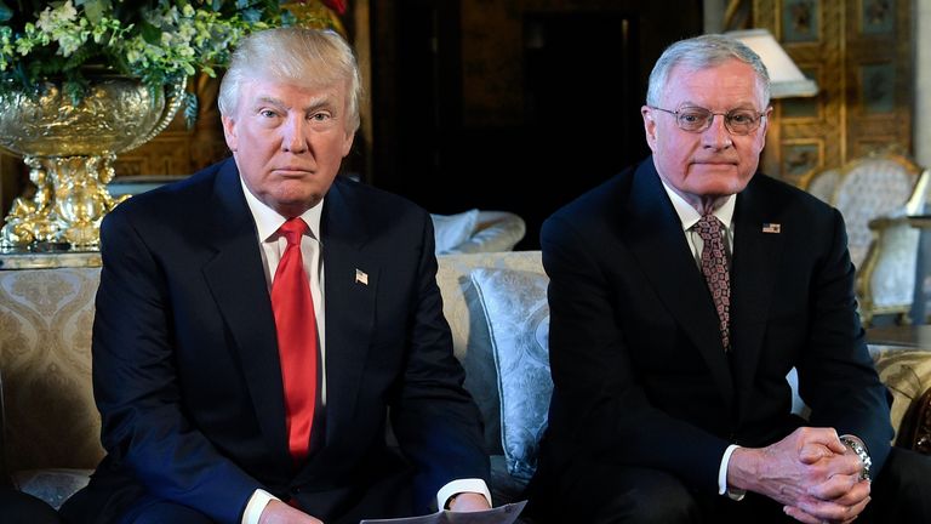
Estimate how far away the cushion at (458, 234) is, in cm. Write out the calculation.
Edge pixels: (430, 216), (478, 216)
Actual size ≈ 13.2 cm
Size in pixels = 478 - 430 = 48 px
Focal length ≈ 1380 px
Distance = focal length × actual size / size in pixels = 1380 × 13.2 / 48 = 379.5 cm
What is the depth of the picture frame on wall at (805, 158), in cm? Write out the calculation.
Edge pixels: (795, 138), (795, 183)
Actual size ≈ 29.6 cm
Size in pixels = 183 - 138 = 45 px
Distance = focal length × actual size / size in pixels = 1380 × 29.6 / 45 = 907.7 cm
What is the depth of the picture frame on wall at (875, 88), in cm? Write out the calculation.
Edge pixels: (877, 64), (877, 112)
Actual size ≈ 32.1 cm
Size in pixels = 112 - 64 = 48 px
Distance = focal length × actual size / size in pixels = 1380 × 32.1 / 48 = 922.9 cm
